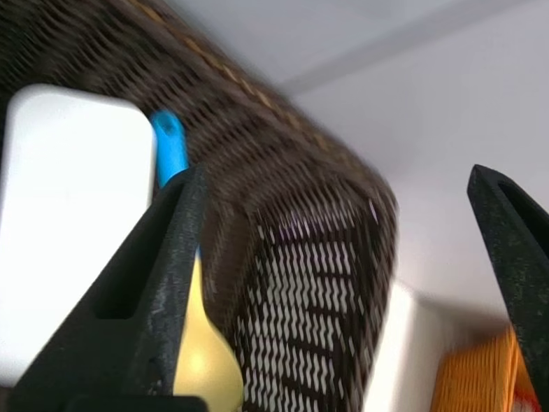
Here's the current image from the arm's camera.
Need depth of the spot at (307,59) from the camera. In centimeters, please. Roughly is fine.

22 centimeters.

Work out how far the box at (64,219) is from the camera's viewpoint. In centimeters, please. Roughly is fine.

22 centimeters.

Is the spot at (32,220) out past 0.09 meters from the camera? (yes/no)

Yes.

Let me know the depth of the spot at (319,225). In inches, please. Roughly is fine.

12 inches.

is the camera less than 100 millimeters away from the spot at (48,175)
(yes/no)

No.

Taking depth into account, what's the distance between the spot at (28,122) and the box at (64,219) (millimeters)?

47 millimeters.

